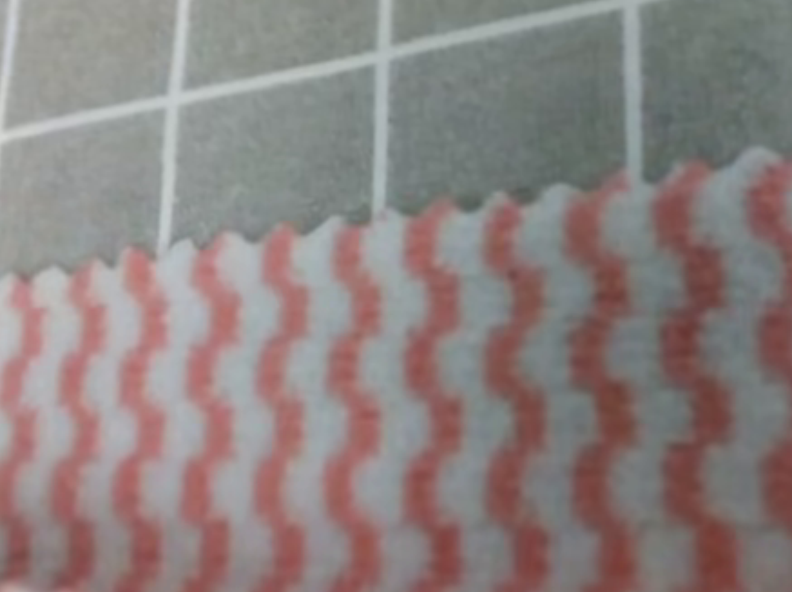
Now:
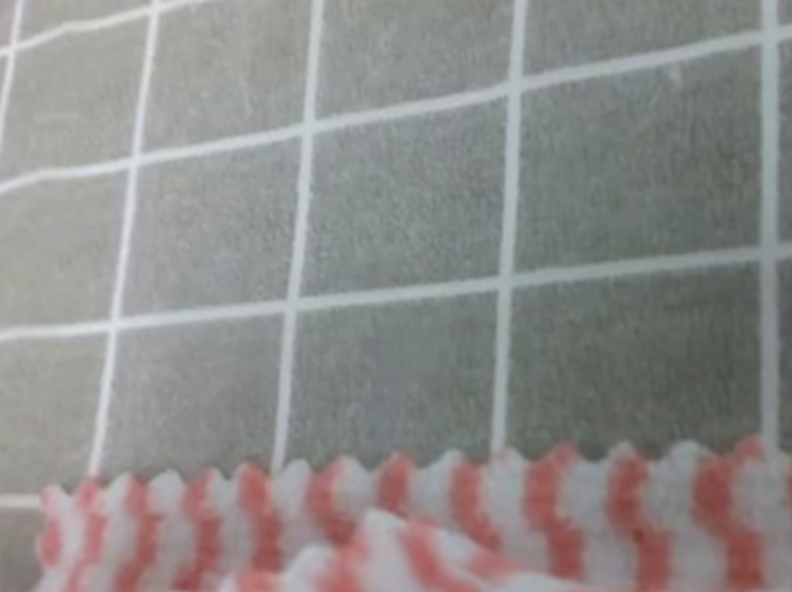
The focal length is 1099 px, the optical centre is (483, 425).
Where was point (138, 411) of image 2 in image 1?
[22, 216]
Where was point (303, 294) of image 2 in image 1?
[186, 86]
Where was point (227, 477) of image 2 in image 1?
[111, 265]
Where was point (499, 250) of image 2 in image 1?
[377, 25]
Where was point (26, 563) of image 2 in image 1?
out of view
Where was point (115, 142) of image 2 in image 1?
out of view
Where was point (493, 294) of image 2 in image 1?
[372, 66]
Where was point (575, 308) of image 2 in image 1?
[450, 71]
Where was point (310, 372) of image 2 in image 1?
[194, 159]
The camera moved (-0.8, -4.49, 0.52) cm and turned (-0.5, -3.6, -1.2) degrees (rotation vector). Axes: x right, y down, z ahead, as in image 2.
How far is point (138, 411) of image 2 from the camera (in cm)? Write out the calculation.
Match in image 1: (22, 216)
Lens distortion: small
With the camera's turn undone = (22, 216) rotated by (0.5, 3.6, 1.2) degrees = (105, 202)
Shift in y = 202 - 411 = -209 px
Pixels from centre = 202 - 425 = -223 px
Depth = (focal length · move down - pixels from centre · move ahead) / shift = (1099 · (-4.49) - (-223) · 0.52) / (-209) = (-4934.51 - (-115.96)) / (-209) = -4818.55 / (-209) = 23.1 cm
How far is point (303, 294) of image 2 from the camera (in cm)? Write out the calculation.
Match in image 1: (186, 86)
Lens distortion: small
With the camera's turn undone = (186, 86) rotated by (0.5, 3.6, 1.2) degrees = (265, 75)
Shift in y = 75 - 294 = -219 px
Pixels from centre = 75 - 425 = -350 px
Depth = (focal length · move down - pixels from centre · move ahead) / shift = (1099 · (-4.49) - (-350) · 0.52) / (-219) = (-4934.51 - (-182)) / (-219) = -4752.51 / (-219) = 21.7 cm
